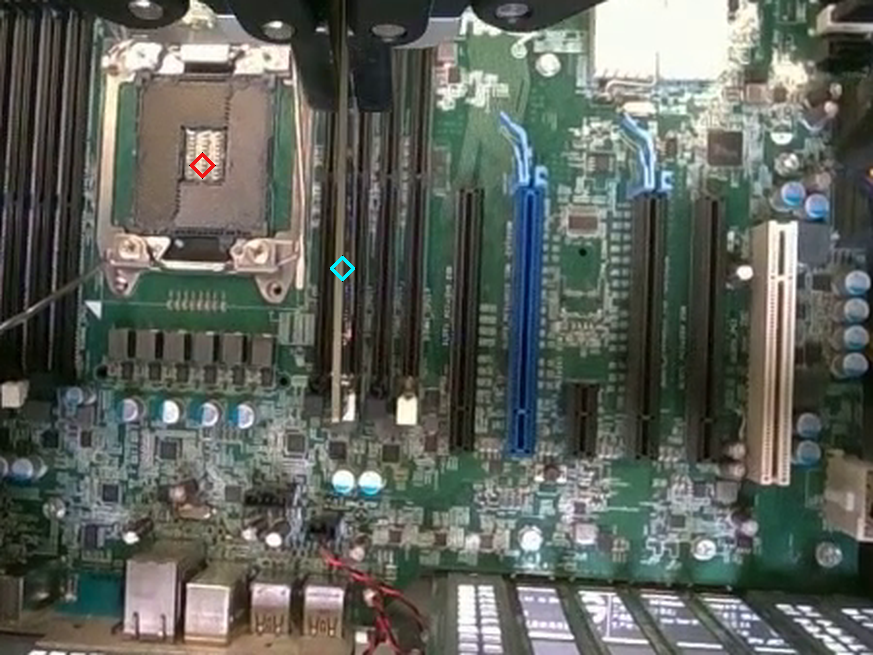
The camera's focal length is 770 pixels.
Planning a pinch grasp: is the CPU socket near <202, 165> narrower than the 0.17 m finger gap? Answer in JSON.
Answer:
{"value": true}
